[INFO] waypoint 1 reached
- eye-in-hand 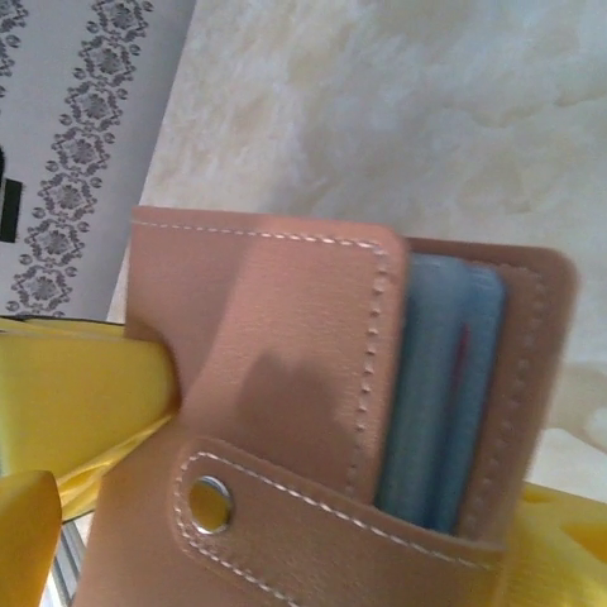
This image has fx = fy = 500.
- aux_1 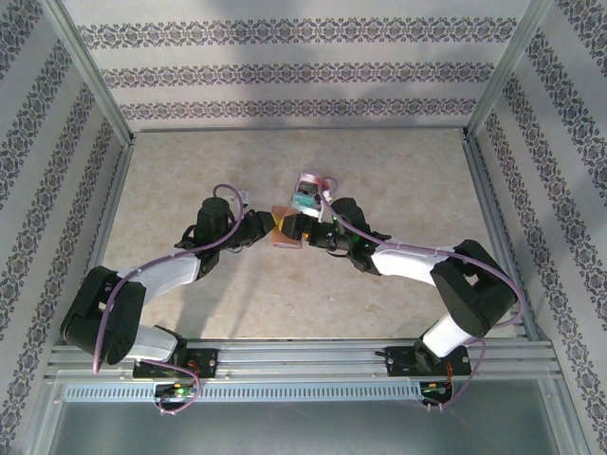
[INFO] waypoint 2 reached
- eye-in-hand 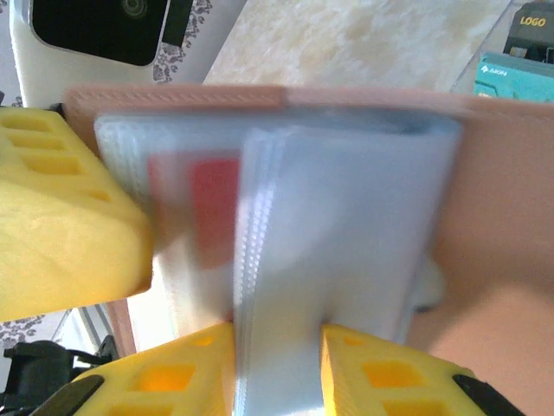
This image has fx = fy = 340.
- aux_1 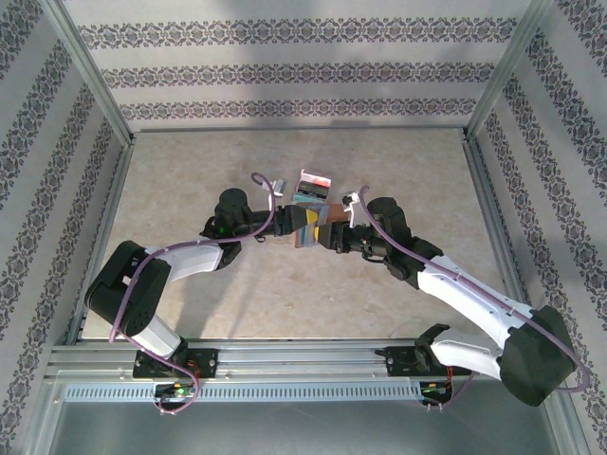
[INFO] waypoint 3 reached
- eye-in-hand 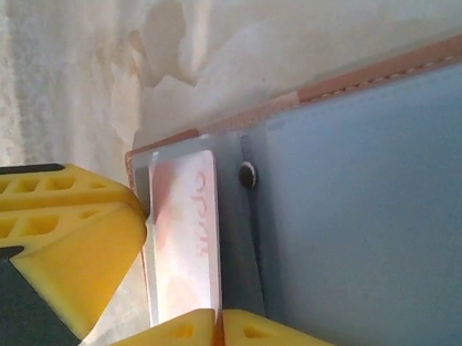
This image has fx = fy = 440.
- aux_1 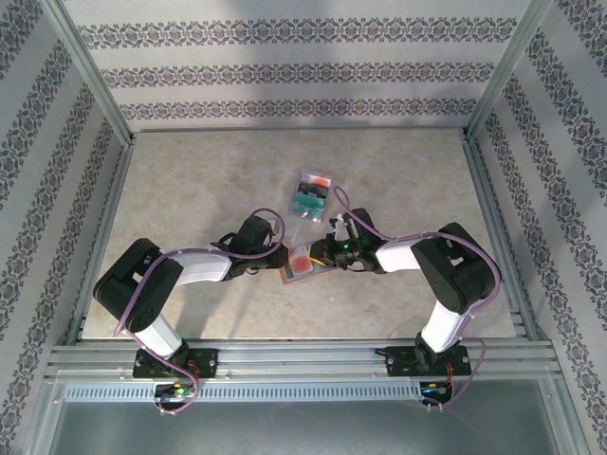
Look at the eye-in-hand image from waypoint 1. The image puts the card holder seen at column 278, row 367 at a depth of 7.8cm.
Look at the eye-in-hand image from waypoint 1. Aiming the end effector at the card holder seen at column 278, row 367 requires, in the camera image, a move up.
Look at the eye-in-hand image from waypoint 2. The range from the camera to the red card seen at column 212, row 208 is 7.8cm.
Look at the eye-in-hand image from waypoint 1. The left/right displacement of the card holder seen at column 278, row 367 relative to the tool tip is 0.3cm right.
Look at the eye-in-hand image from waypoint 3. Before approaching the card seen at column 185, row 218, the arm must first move 1.0cm left and 0.6cm up.
